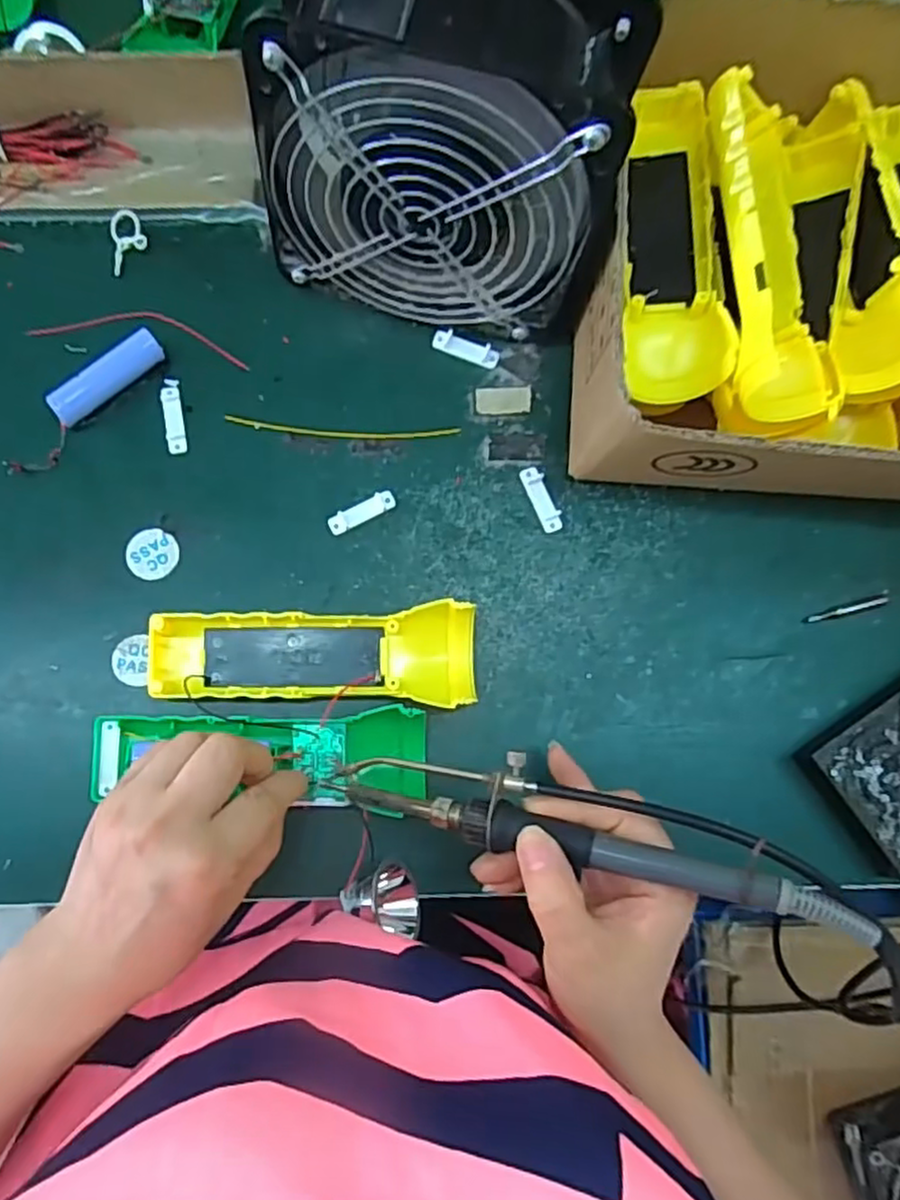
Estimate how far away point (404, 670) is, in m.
0.354
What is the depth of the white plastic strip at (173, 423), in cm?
38.9
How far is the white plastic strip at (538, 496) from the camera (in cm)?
38.4
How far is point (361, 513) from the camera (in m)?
0.383
